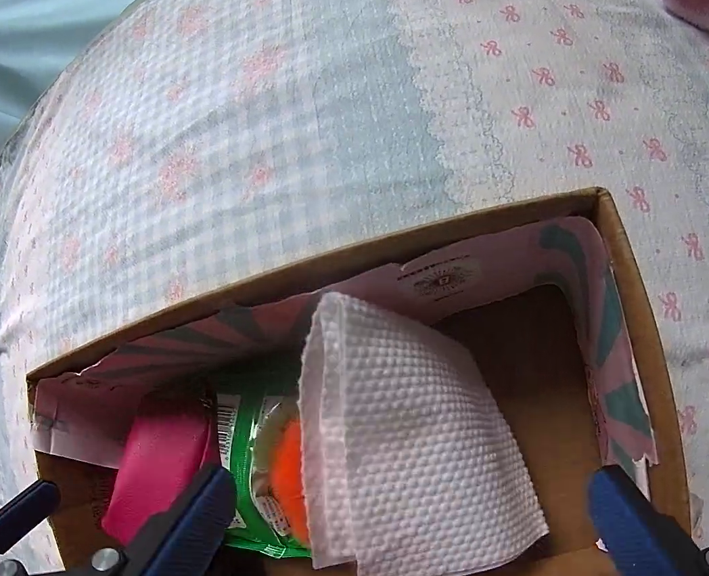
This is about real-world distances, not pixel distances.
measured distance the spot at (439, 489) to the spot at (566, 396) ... 9 cm
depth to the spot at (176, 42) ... 35 cm
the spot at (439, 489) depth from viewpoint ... 12 cm
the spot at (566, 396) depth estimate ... 17 cm
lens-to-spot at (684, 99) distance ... 17 cm
